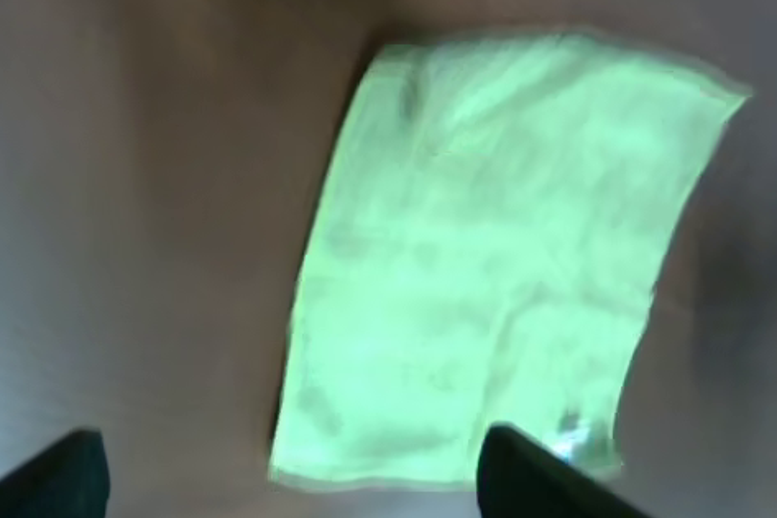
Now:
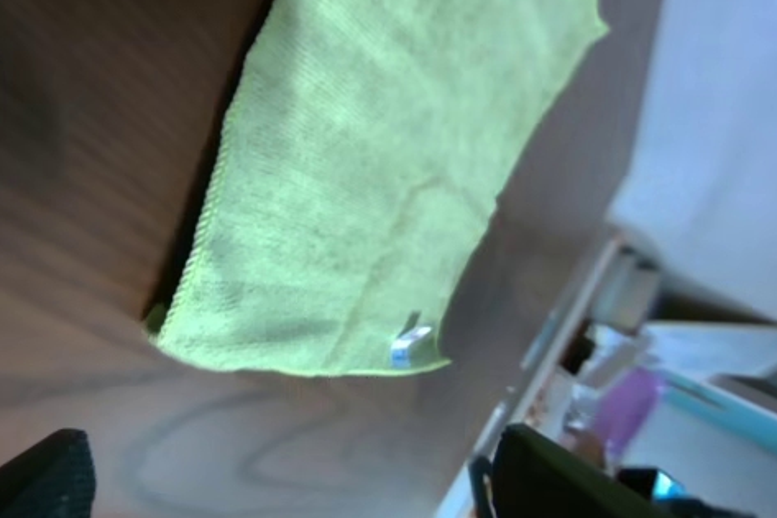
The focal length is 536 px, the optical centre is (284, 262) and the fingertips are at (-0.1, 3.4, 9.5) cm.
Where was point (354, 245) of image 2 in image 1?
[455, 372]
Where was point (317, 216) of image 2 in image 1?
[403, 357]
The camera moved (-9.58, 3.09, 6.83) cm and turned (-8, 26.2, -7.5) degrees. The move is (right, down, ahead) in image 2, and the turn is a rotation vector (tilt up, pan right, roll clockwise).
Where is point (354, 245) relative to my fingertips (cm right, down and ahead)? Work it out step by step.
Same point in image 1: (455, 372)
Lens distortion: small
With the camera's turn undone = (455, 372) rotated by (8, -26.2, 7.5) degrees = (193, 297)
Parallax in x = 193 − 354 = -161 px
Pixels from centre = 193 − 284 = -91 px
Depth = (focal length × move right − pixels from centre × move ahead) / parallax = (536 × (-9.58) − (-91) × 6.83) / (-161) = (-5134.88 − (-621.53)) / (-161) = -4513.35 / (-161) = 28.0 cm
Right of the camera = (x − centre x) × depth / focal length = (354 − 284) × 28.0 / 536 = 3.7 cm
Down from the camera = (y − centre y) × depth / focal length = (245 − 262) × 28.0 / 536 = -0.9 cm
Offset = (right, down, depth) − fingertips = (3.7, -0.9, 28.0) − (-0.1, 3.4, 9.5) = (3.8, -4.3, 18.5) cm
Between the fingers? no
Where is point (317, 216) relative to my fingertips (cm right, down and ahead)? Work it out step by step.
Same point in image 1: (403, 357)
Lens distortion: small
With the camera's turn undone = (403, 357) rotated by (8, -26.2, 7.5) degrees = (145, 279)
Parallax in x = 145 − 317 = -172 px
Pixels from centre = 145 − 284 = -139 px
Depth = (focal length × move right − pixels from centre × move ahead) / parallax = (536 × (-9.58) − (-139) × 6.83) / (-172) = (-5134.88 − (-949.37)) / (-172) = -4185.51 / (-172) = 24.3 cm
Right of the camera = (x − centre x) × depth / focal length = (317 − 284) × 24.3 / 536 = 1.5 cm
Down from the camera = (y − centre y) × depth / focal length = (216 − 262) × 24.3 / 536 = -2.1 cm
Offset = (right, down, depth) − fingertips = (1.5, -2.1, 24.3) − (-0.1, 3.4, 9.5) = (1.6, -5.5, 14.8) cm
Between the fingers? no
